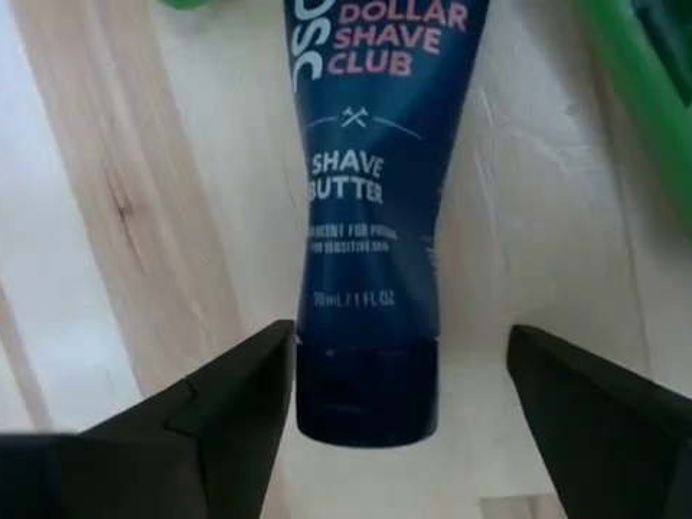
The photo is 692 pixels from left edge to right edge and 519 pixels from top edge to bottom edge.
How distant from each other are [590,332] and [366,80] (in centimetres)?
6.8

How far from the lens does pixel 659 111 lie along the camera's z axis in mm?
71

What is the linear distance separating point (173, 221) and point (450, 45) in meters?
0.075

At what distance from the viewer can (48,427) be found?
0.141 metres

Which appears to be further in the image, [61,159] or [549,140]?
[61,159]

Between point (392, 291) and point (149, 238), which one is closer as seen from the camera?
point (392, 291)

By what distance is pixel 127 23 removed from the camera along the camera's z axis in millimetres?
107

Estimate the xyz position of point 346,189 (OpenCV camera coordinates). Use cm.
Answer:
(0.0, -1.2, 7.9)

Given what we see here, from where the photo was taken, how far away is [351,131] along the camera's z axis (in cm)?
7.8

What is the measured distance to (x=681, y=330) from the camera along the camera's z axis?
0.092m

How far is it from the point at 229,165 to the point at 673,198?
8.9 centimetres

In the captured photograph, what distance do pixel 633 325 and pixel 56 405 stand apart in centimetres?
15.3

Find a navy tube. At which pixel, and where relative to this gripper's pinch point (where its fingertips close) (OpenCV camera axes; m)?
(375, 216), offset (-0.009, -0.026, -0.029)

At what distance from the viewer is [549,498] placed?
107 millimetres

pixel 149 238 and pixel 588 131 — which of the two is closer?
pixel 588 131

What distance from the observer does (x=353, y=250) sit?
0.080 m

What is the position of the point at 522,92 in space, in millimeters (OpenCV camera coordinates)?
(34, -32, 89)

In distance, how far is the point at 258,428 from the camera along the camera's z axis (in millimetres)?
80
